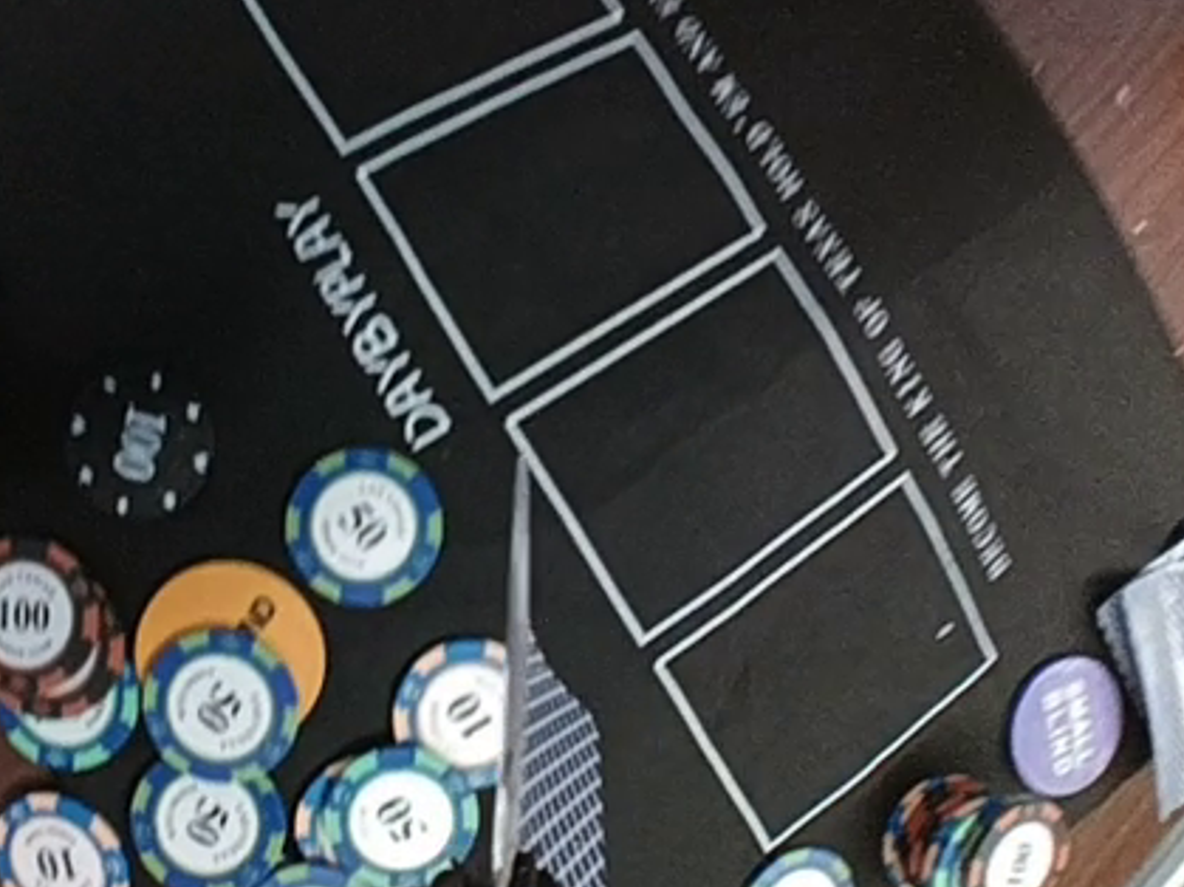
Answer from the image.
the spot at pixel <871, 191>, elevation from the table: 0 cm.
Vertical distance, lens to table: 24 cm.
